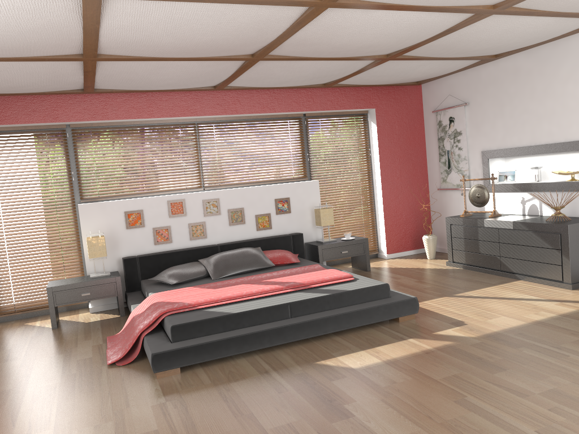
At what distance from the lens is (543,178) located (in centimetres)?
576

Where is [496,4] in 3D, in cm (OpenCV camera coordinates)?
(150, -155, 364)

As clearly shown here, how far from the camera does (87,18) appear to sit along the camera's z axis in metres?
3.06

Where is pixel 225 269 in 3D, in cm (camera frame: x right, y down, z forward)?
(-66, 54, 522)

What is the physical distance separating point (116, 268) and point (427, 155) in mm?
4493

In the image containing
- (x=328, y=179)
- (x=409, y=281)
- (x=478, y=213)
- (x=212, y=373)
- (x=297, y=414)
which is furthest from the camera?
(x=328, y=179)

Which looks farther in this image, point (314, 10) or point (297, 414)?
point (314, 10)

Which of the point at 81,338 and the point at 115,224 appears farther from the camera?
the point at 115,224

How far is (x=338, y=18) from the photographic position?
3540 mm

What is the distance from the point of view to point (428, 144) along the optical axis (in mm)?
7173

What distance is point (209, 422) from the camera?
2.74 meters

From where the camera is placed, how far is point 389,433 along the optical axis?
2451 millimetres

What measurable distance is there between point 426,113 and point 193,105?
331cm

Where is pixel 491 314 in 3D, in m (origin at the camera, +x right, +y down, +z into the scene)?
(1.66, 0.81, 4.14)

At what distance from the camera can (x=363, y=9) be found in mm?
3418

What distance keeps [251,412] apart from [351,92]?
4.94 metres

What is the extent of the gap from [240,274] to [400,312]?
1853 mm

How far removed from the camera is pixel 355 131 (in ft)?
22.9

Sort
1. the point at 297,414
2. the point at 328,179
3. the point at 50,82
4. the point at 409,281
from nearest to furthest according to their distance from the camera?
the point at 297,414
the point at 50,82
the point at 409,281
the point at 328,179

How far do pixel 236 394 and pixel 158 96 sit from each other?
388 centimetres

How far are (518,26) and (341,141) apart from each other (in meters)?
3.11

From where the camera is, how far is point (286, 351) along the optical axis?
3.73 meters

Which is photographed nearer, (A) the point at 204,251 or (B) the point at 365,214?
(A) the point at 204,251
